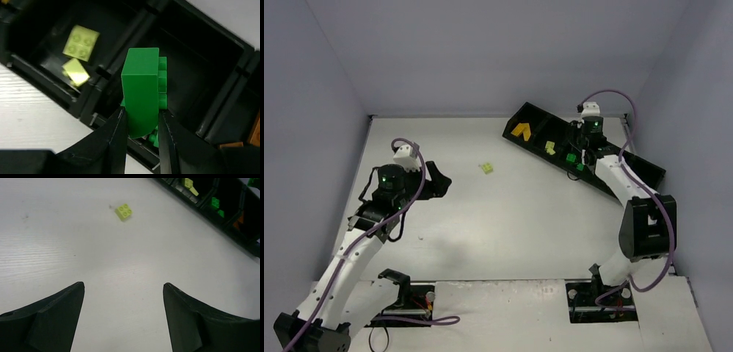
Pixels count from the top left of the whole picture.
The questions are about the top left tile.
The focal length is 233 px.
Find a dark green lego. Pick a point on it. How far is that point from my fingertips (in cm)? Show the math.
Where the fingertips would meet: pixel (142, 112), depth ≈ 14.9 cm
Dark green lego: pixel (144, 86), depth ≈ 12.1 cm
Ahead = object depth - fingertip depth = 12.1 - 14.9 = -2.8 cm
Right of the fingertips ≈ 0.1 cm
Down from the fingertips ≈ -1.7 cm
Straight-line distance = √(ahead² + right² + down²) = √((-2.8)² + 0.1² + (-1.7)²) = 3.3 cm
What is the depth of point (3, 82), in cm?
30.2
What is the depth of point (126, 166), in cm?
29.7
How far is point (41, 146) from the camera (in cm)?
29.2
